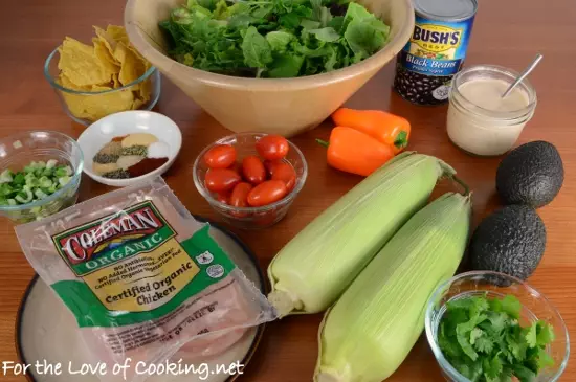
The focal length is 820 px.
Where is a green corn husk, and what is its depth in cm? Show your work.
Pixel: (350, 234)
Edge pixels: (274, 306), (434, 157)
Size in the image = √((434 − 274)² + (306 − 157)²) = 219 px
True size ≈ 18.2 cm
Distance = focal length × true size ÷ size in the image = 820 × 18.2 ÷ 219 = 68.1 cm
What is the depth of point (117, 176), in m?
0.782
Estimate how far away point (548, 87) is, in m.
0.904
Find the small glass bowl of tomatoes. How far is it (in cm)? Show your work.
Pixel: (250, 178)
Edge pixels: (194, 180), (307, 175)
Size in the image = √((307 − 194)² + (180 − 175)²) = 113 px
True size ≈ 10.4 cm
Distance = focal length × true size ÷ size in the image = 820 × 10.4 ÷ 113 = 75.5 cm
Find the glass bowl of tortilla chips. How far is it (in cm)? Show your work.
Pixel: (102, 76)
Edge pixels: (44, 70), (159, 83)
Size in the image = √((159 − 44)² + (83 − 70)²) = 116 px
True size ≈ 11.8 cm
Distance = focal length × true size ÷ size in the image = 820 × 11.8 ÷ 116 = 83.4 cm
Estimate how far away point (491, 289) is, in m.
0.672
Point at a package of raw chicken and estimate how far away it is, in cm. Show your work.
Pixel: (144, 277)
Edge pixels: (20, 225), (271, 319)
Size in the image = √((271 − 20)² + (319 − 225)²) = 268 px
True size ≈ 21.7 cm
Distance = focal length × true size ÷ size in the image = 820 × 21.7 ÷ 268 = 66.4 cm
